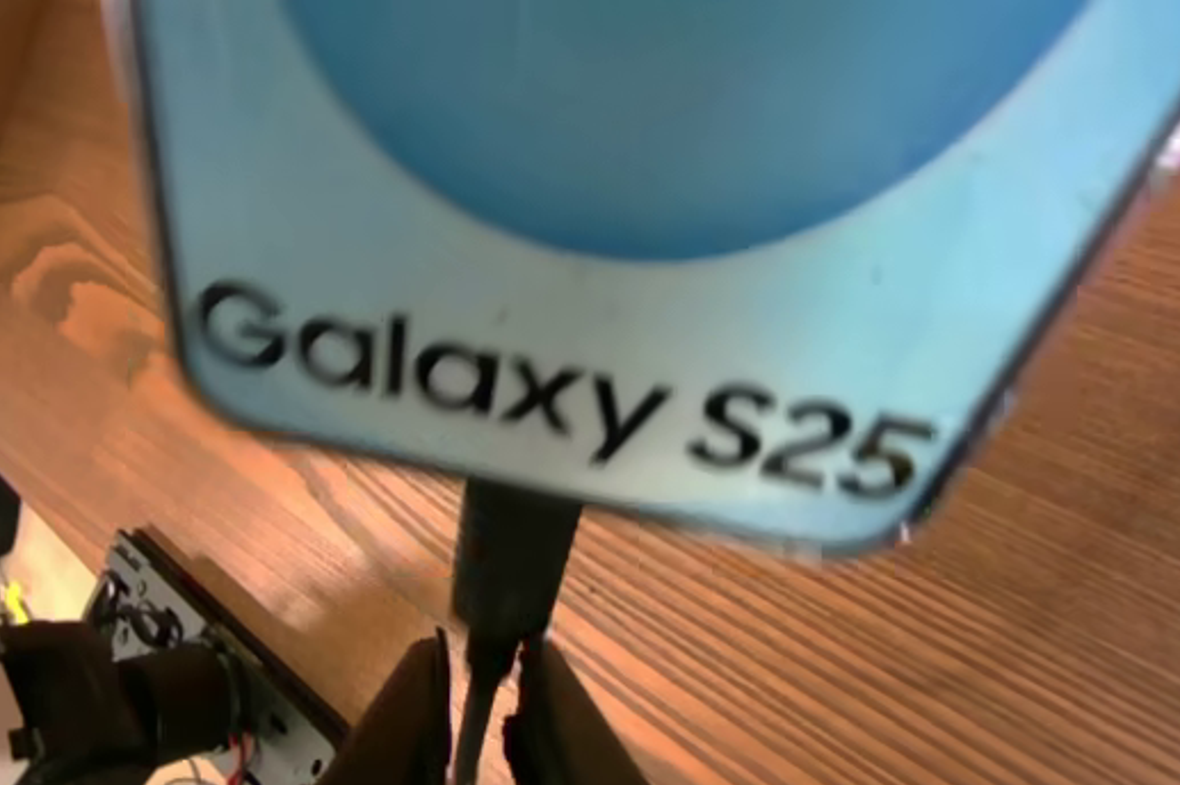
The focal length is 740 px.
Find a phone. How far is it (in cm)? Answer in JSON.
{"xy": [626, 252], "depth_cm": 5.6}
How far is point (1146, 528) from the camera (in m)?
0.257
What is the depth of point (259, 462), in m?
0.484
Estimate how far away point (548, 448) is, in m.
0.066
